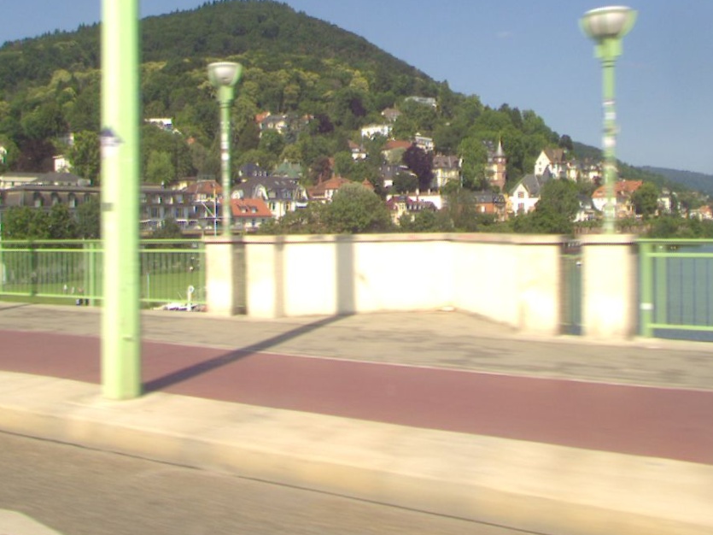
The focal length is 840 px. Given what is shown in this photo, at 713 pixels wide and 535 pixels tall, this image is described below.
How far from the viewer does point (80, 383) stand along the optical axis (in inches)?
286

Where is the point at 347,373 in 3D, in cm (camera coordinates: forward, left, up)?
(757, 9, -91)

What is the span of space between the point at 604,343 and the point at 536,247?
1.27 meters

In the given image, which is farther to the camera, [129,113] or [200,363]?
[200,363]

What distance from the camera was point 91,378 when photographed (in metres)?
7.48

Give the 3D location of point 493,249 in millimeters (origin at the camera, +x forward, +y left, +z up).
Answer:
(10777, -1730, 232)

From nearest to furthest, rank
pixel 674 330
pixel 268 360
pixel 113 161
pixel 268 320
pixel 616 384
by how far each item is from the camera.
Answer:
pixel 113 161
pixel 616 384
pixel 268 360
pixel 674 330
pixel 268 320

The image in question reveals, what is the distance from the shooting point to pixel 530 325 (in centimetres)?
964

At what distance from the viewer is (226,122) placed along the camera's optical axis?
470 inches

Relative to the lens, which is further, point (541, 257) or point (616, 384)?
point (541, 257)

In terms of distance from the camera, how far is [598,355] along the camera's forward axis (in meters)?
8.34

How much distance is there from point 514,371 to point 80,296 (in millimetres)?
8557

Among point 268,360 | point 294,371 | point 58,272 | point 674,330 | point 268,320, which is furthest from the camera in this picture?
point 58,272

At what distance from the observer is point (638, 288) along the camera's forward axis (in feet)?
31.1

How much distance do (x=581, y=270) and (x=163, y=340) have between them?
4.80m

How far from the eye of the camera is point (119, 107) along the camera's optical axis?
6564 mm

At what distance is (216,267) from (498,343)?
14.8ft

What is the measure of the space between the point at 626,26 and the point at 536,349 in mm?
3518

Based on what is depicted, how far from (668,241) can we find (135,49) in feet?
19.2

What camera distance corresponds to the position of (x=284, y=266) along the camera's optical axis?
11598mm

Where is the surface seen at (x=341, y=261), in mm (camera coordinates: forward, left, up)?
(11855, 227, 99)

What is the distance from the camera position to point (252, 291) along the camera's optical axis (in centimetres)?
1158

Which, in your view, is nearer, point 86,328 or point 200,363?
point 200,363
